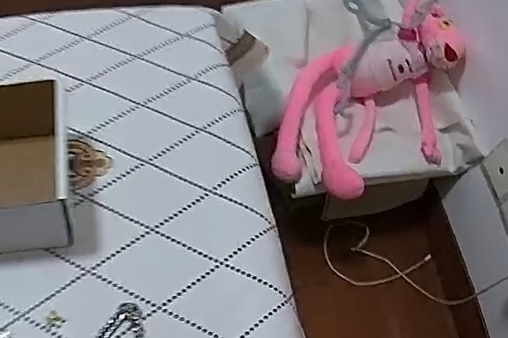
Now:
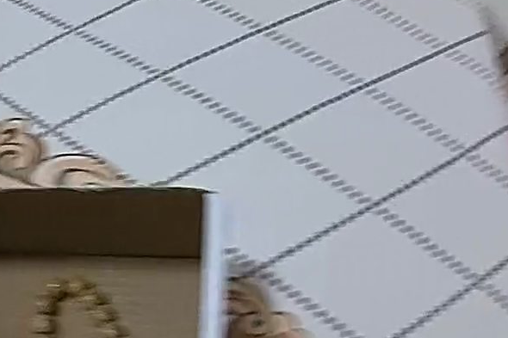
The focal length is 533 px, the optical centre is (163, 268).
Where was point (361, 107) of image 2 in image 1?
[137, 65]
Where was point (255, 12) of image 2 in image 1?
[81, 30]
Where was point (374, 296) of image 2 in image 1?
[144, 139]
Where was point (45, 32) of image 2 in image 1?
out of view
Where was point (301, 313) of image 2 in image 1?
[107, 150]
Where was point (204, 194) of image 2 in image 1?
[54, 80]
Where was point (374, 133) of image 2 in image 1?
[142, 75]
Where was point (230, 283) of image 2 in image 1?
[72, 141]
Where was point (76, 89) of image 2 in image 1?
out of view
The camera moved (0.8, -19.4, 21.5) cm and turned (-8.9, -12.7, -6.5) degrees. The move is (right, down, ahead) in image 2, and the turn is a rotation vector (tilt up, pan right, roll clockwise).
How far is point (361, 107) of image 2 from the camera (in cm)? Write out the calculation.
Match in image 1: (137, 65)
Lens distortion: too large to triangulate
Estimated depth ≈ 24.7 cm
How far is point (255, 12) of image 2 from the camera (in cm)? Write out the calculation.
Match in image 1: (81, 30)
Lens distortion: too large to triangulate
Estimated depth ≈ 26.9 cm
